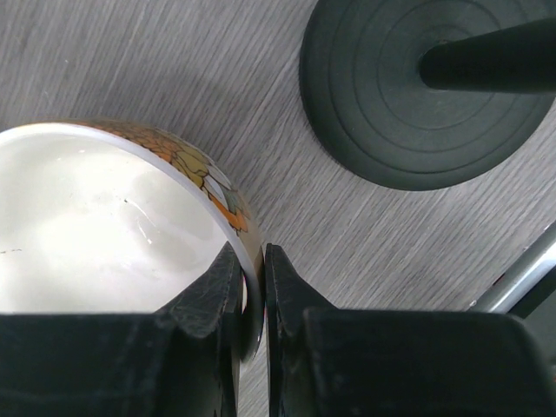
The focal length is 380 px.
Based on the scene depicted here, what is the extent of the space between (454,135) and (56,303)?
187mm

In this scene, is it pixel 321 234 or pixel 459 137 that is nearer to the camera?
pixel 459 137

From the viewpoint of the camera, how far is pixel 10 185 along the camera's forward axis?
129 millimetres

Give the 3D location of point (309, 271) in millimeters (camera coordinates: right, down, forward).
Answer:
(17, 34, 206)

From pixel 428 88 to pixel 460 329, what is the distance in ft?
0.493

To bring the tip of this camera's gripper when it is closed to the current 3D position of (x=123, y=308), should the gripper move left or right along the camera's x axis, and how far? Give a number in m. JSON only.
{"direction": "left", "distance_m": 0.061}

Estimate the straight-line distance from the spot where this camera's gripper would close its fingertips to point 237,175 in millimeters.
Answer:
55

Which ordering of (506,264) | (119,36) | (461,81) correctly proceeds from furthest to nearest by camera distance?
(506,264), (119,36), (461,81)

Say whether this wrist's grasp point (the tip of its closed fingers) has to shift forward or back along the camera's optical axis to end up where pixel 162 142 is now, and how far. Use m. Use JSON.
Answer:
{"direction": "back", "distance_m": 0.032}

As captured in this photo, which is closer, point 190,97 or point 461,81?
point 461,81

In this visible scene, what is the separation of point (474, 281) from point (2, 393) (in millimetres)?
219

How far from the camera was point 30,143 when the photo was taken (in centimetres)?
11.5

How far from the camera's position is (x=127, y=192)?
163 millimetres

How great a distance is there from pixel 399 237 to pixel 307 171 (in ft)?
0.196

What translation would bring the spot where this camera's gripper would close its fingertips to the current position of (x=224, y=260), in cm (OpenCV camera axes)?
(-0.8, -0.1, -2.9)

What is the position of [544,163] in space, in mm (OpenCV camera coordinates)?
(127, -21, 184)

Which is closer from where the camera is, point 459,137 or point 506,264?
point 459,137

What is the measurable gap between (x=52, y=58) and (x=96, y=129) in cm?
10.6

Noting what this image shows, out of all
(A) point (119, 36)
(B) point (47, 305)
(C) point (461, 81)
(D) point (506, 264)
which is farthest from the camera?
(D) point (506, 264)

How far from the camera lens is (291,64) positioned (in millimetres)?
174

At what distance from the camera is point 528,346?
0.109 feet

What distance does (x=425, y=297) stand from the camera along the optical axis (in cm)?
20.9

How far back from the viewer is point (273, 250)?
133mm

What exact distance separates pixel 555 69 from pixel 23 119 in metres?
0.216

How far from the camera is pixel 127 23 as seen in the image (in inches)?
6.70

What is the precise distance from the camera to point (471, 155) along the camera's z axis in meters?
0.172

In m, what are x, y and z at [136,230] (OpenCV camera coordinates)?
(-0.066, 0.010, 0.172)
